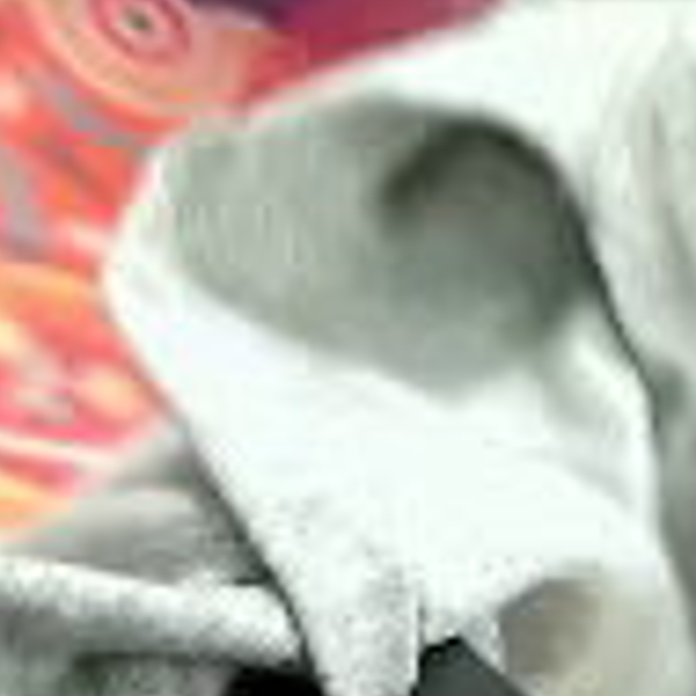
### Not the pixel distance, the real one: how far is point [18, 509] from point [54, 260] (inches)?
5.7 inches

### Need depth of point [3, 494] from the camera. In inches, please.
28.9 inches

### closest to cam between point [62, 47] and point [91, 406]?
point [91, 406]

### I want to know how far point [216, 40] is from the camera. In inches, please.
38.9 inches

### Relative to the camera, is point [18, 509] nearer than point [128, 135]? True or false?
true

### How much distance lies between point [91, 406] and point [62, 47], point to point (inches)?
9.0 inches

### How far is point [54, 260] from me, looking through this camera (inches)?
32.6 inches

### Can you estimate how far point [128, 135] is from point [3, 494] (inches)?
9.6 inches

